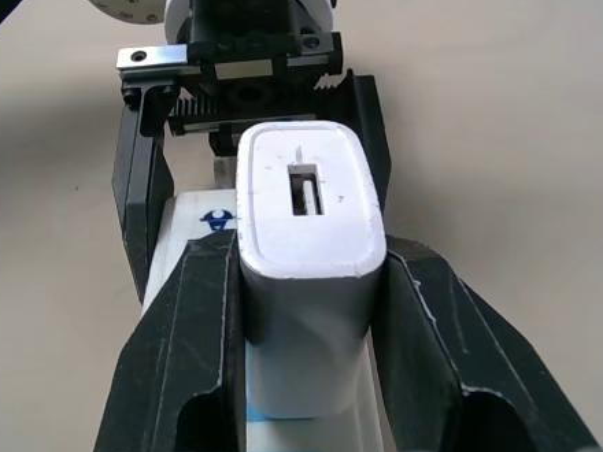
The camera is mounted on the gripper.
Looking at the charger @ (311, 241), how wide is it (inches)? 0.8 in
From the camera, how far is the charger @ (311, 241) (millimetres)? 83 mm
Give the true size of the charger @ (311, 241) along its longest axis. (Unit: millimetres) 58 mm
